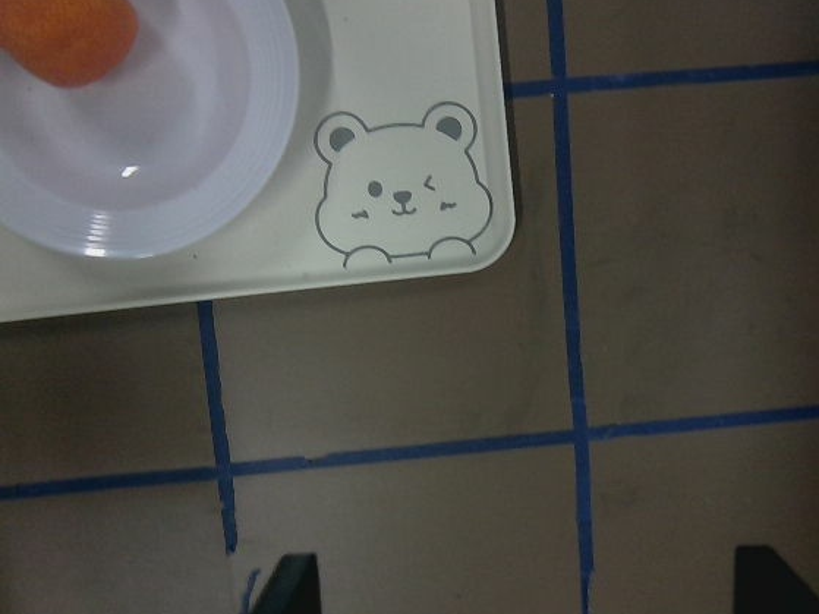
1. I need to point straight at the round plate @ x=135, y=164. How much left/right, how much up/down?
left by 228 mm, up by 131 mm
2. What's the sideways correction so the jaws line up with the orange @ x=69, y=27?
left by 229 mm
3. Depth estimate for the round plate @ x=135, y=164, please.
approx. 431 mm
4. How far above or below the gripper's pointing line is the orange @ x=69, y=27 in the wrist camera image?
up by 196 mm
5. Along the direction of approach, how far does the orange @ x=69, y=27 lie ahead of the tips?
approx. 222 mm
